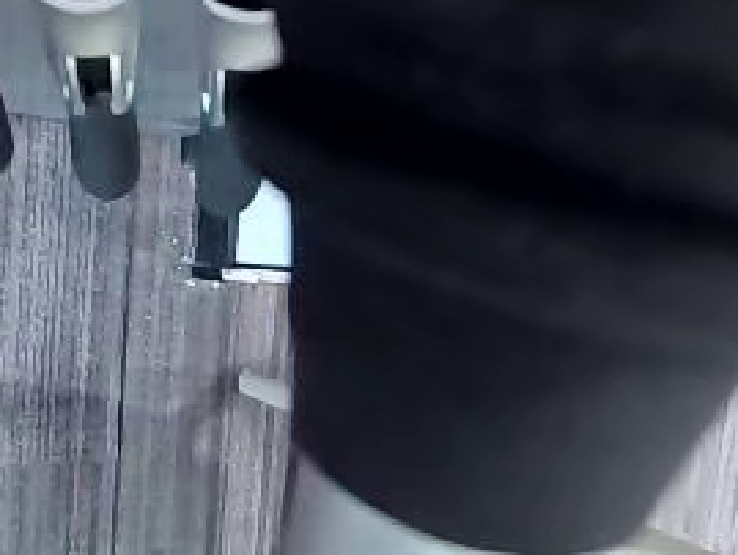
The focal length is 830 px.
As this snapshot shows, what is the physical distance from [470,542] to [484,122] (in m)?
0.029

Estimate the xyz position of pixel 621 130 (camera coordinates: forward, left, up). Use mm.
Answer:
(50, -13, 8)

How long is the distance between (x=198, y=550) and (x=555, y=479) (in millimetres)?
725

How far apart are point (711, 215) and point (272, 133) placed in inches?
1.06

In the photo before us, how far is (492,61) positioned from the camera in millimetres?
49

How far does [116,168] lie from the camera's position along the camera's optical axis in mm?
169

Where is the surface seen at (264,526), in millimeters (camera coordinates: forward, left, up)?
(774, 98, -237)

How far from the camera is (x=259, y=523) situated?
768 mm

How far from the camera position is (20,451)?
1.967 ft

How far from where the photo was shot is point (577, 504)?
6.0 cm

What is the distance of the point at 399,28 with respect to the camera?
0.051 metres

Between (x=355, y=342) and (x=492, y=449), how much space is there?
11 millimetres

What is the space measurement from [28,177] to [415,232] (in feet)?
1.974

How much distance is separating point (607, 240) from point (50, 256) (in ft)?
2.015

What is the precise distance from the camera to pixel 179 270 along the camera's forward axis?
0.691 m

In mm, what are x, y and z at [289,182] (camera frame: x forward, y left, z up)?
(59, 6, 7)

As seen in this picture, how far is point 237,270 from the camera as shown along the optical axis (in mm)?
701

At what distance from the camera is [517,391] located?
0.053m
